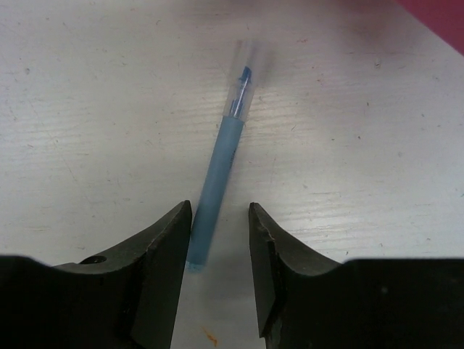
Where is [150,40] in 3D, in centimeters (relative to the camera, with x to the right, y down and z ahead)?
(-4.2, -7.0, 14.4)

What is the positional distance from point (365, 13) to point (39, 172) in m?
0.188

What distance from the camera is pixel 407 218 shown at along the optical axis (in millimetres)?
153

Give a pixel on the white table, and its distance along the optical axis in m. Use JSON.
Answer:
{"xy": [87, 109], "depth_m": 0.146}

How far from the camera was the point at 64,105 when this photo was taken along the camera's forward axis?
14.6 cm

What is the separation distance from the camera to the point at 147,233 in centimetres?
10.0

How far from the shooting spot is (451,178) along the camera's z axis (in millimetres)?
151

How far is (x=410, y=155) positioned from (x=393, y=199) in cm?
2.5

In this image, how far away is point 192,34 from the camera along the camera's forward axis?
0.143 m

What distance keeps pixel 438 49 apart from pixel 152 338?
0.183 meters

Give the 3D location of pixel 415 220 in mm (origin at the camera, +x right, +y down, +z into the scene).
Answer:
(100, 23, 153)

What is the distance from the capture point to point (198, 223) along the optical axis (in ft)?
0.487

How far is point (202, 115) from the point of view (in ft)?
0.483

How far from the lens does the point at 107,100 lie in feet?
0.480

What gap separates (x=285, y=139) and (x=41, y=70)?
13.1cm

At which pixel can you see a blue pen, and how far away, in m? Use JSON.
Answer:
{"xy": [218, 171], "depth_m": 0.147}
